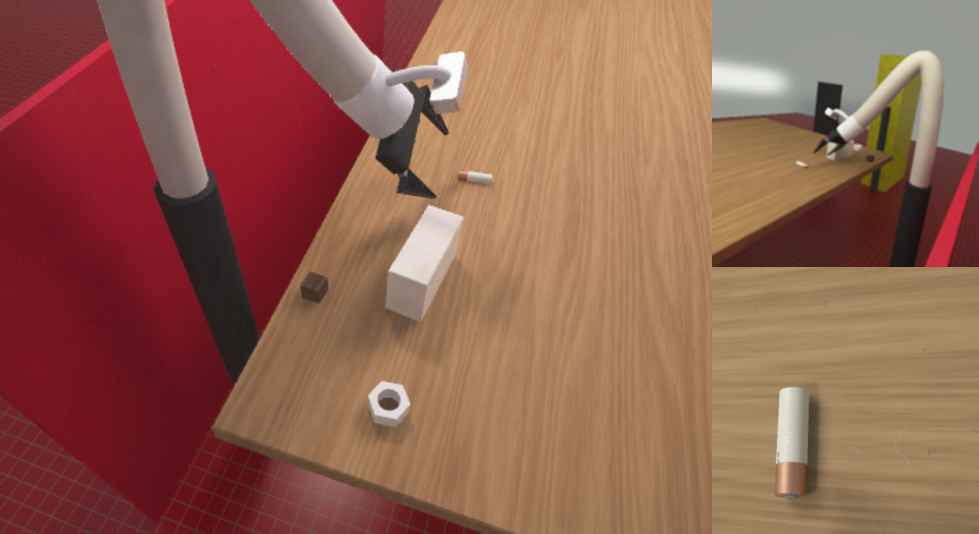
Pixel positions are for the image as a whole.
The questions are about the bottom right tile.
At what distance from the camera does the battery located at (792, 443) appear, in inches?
That's 8.0 inches.
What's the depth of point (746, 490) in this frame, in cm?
21.8 centimeters, roughly.
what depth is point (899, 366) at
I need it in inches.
Its depth is about 8.4 inches.
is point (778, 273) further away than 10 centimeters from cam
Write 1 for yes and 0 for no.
1
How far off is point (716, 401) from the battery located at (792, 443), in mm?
Around 62 millimeters.
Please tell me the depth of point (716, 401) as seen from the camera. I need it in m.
The camera is 0.240 meters from point (716, 401).
